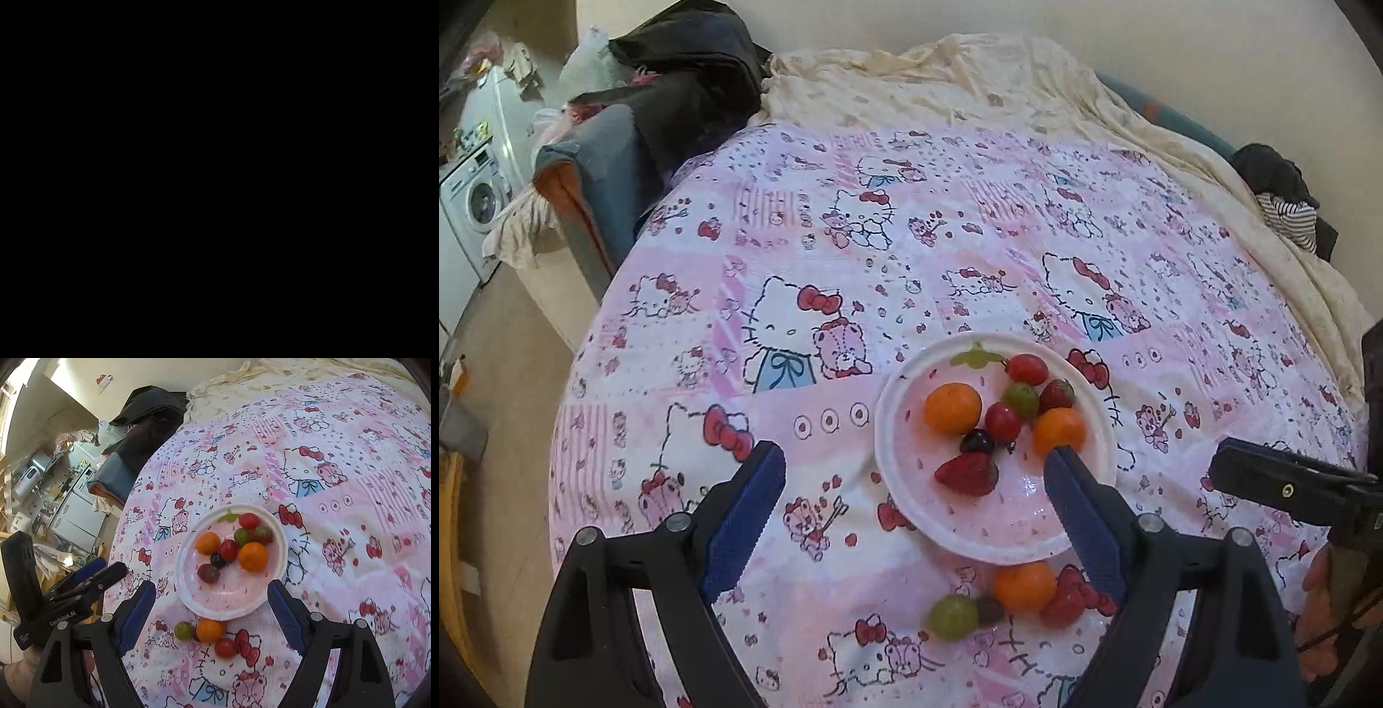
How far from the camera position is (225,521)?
0.324 meters

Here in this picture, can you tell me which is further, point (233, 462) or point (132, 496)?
point (132, 496)

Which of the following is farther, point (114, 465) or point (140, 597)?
point (114, 465)

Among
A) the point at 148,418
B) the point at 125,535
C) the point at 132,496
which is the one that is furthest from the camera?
the point at 148,418

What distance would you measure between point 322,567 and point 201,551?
19.7 cm

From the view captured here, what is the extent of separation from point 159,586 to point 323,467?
15.71 inches

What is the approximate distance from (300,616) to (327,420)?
451mm

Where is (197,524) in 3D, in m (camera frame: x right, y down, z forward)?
(-0.035, -0.016, 0.335)

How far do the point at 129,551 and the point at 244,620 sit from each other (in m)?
0.334

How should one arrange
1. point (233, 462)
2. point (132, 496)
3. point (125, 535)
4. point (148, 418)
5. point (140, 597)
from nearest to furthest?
1. point (140, 597)
2. point (233, 462)
3. point (125, 535)
4. point (132, 496)
5. point (148, 418)

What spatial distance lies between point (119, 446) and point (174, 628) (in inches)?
27.75

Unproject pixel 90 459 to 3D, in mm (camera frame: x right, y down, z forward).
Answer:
(-2145, -1299, 2201)

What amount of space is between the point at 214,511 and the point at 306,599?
223 millimetres

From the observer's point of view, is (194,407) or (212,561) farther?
(194,407)

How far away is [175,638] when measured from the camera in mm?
254

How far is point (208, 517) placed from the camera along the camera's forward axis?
332 millimetres

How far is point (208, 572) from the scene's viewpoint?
0.268 m

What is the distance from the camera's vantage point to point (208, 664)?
19.8cm

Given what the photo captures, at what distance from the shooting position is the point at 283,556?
0.725ft

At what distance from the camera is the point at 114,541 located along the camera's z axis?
456 millimetres

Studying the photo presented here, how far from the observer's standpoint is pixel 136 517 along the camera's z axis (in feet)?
1.532

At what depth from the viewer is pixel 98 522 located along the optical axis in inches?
89.15

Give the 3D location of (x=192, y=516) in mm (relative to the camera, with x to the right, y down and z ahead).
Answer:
(-50, -36, 369)
